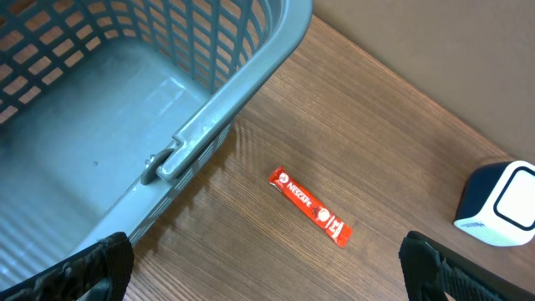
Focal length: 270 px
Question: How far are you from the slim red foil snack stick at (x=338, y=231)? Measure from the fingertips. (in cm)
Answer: Roughly 35.3 centimeters

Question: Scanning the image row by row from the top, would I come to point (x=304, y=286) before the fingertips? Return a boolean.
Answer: False

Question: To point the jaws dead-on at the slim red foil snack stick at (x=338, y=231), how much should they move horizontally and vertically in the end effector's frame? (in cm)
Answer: Right 10.9 centimeters, then down 22.3 centimeters

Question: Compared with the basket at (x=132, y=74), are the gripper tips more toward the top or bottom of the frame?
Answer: Bottom

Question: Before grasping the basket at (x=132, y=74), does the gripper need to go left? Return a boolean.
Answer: True

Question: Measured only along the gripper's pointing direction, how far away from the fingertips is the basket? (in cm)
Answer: Roughly 34.2 centimeters

